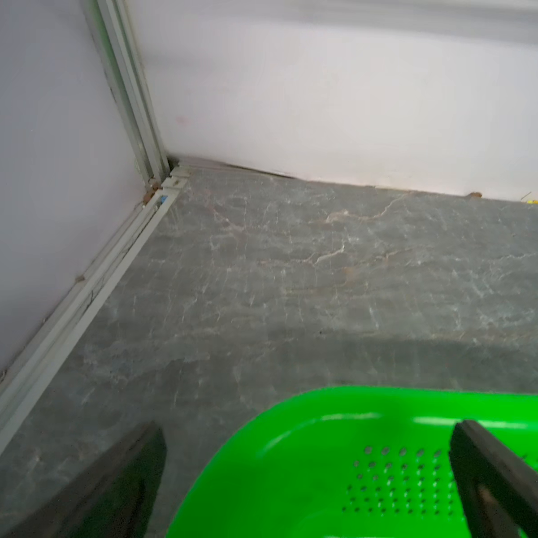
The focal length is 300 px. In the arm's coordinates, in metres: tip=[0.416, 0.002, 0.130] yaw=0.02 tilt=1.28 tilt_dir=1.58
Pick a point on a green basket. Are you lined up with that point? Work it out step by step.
Green basket: pixel (336, 466)
Where the gripper would land, going straight down: (294, 514)
Gap right in the picture ~ 0.018 m
Gap up in the picture ~ 0.006 m
Picture right, in the arm's axes = (cos(yaw), sin(yaw)) = (cos(0.02), sin(0.02)) = (1.000, 0.020)
Picture up, in the arm's axes = (-sin(yaw), cos(yaw)) = (-0.020, 1.000)
Move = gap right * picture right + gap up * picture up = 0.018 * (1.000, 0.020) + 0.006 * (-0.020, 1.000) = (0.018, 0.006) m
Goal = tip + move = (0.416, 0.002) + (0.018, 0.006) = (0.434, 0.008) m
Distance to move = sqrt(0.018**2 + 0.006**2) = 0.019 m
Lined up (within 0.02 m)? 0.019 < 0.02, so yes
